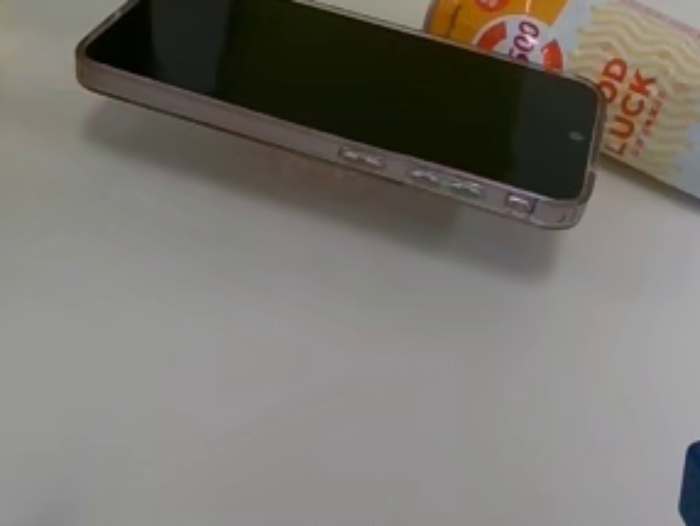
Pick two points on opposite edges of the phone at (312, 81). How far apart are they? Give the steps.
True size ≈ 16.0 cm
Opposite edges: (105, 21), (592, 162)
Size in pixels = √((592 - 105)² + (162 - 21)²) = 507 px
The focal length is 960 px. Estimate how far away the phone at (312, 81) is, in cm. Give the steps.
Depth = focal length · true size / size in pixels = 960 · 16.0 / 507 = 30.3 cm
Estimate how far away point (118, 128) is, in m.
0.333
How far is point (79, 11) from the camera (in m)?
0.391
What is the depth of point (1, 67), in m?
0.351
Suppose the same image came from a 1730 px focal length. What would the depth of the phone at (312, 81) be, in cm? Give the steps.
Depth = focal length · true size / size in pixels = 1730 · 16.0 / 507 = 54.6 cm
